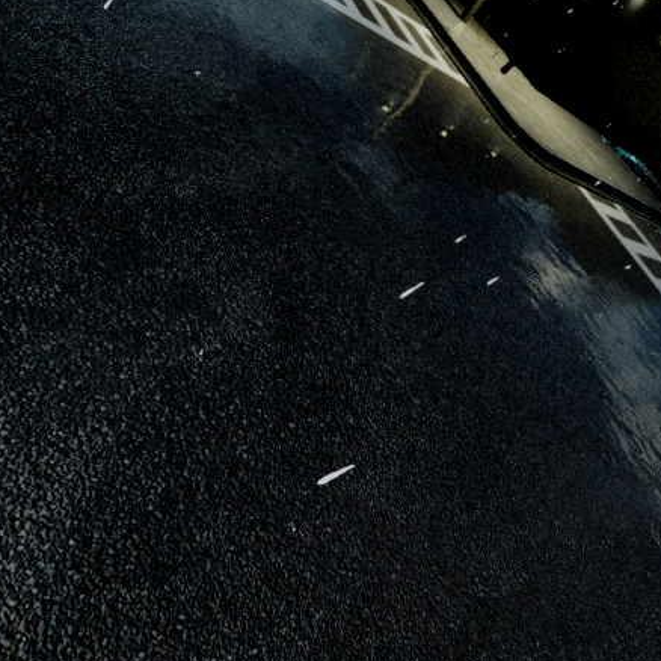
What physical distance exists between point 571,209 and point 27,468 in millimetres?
11897

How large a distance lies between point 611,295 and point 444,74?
6862 mm

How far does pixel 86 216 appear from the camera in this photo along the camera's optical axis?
343 cm

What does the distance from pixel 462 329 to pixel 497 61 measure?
14797 millimetres

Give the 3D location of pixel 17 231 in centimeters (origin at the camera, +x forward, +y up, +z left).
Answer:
(307, 63, 196)

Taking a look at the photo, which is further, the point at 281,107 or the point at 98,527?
the point at 281,107

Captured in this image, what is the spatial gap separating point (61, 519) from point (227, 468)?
886mm

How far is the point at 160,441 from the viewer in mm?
2848

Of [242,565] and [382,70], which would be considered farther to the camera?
[382,70]

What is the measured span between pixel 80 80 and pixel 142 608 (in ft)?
13.6

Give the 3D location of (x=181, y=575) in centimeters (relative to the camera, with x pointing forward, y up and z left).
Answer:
(254, -123, 74)

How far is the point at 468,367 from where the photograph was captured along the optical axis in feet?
16.4

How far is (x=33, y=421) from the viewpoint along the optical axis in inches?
100

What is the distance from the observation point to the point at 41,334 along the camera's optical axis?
111 inches

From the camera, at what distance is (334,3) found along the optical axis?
32.5ft

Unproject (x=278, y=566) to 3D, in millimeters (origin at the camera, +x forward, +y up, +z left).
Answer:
(2825, -1331, 288)

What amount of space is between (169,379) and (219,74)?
163 inches

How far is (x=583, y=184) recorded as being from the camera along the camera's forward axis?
13218mm

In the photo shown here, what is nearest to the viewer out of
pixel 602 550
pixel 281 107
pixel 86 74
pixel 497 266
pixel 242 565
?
pixel 242 565

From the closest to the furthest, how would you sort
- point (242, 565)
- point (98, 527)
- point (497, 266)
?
point (98, 527), point (242, 565), point (497, 266)

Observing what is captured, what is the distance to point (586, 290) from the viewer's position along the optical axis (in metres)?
8.45

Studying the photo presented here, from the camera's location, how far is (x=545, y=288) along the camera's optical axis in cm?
742

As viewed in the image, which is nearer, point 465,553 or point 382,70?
point 465,553
